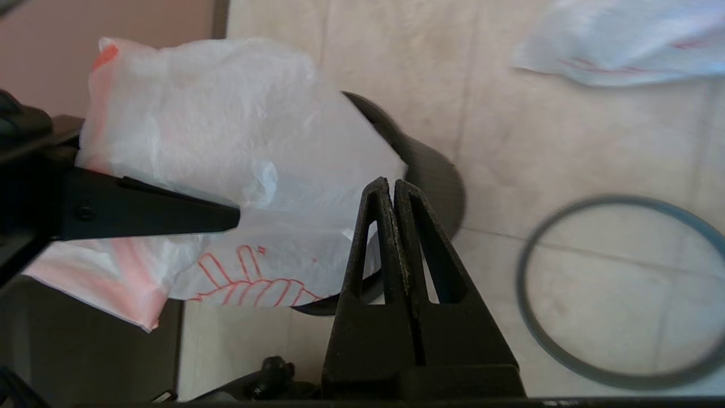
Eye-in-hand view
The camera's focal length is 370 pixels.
Prompt: Please tell me whether the surface at [519, 342] or the surface at [700, 217] is farther from the camera.
Response: surface at [519, 342]

